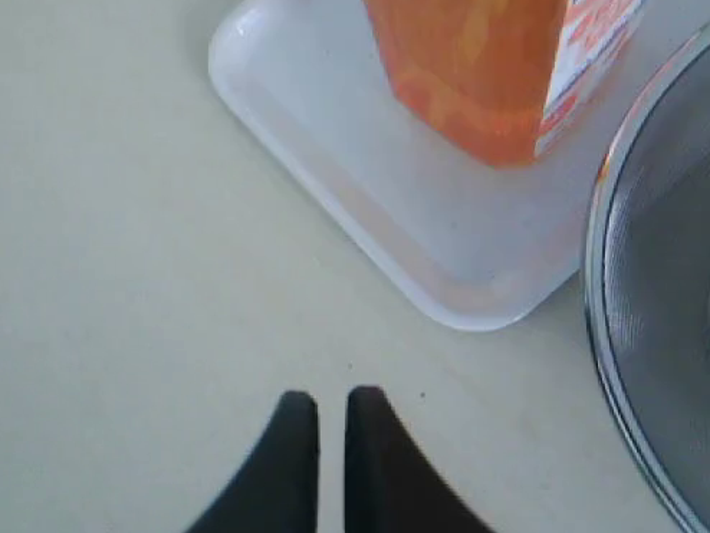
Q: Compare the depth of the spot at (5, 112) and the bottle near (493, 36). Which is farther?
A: The spot at (5, 112)
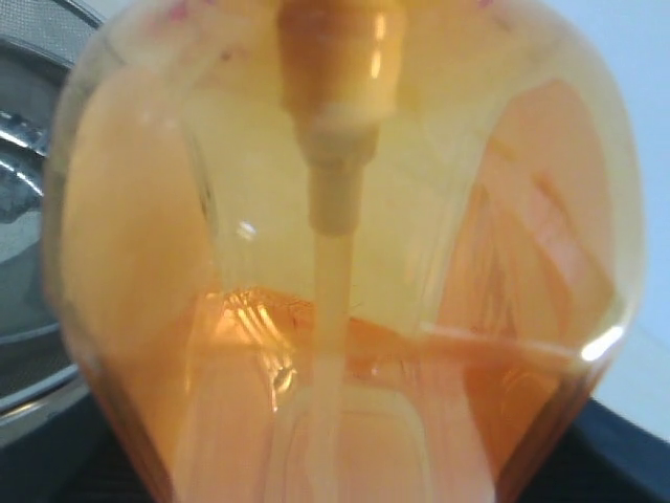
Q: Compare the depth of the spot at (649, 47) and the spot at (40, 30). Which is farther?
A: The spot at (649, 47)
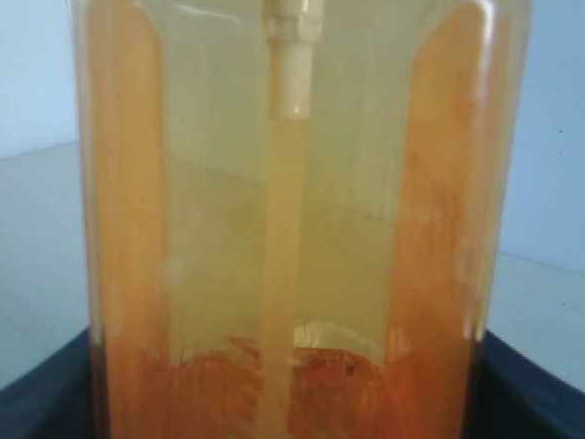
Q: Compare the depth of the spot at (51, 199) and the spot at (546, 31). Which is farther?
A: The spot at (51, 199)
